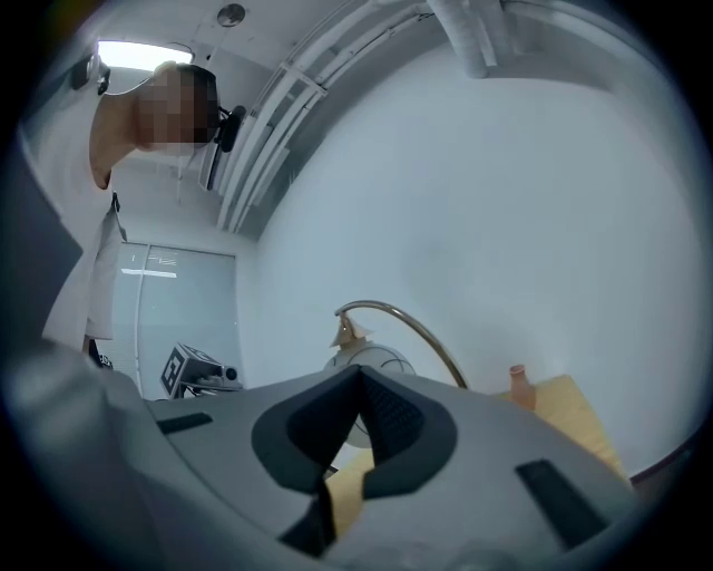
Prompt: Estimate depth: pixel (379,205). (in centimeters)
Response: Looks like 78.3 cm.

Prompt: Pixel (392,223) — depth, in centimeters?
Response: I'd say 72.7 cm.

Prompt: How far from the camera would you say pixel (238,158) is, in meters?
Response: The depth is 1.174 m.

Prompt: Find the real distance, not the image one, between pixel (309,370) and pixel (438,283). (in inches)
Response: It comes to 38.1 in.

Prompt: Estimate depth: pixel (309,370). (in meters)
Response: That's 1.029 m.

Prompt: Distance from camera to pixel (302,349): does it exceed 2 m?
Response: no

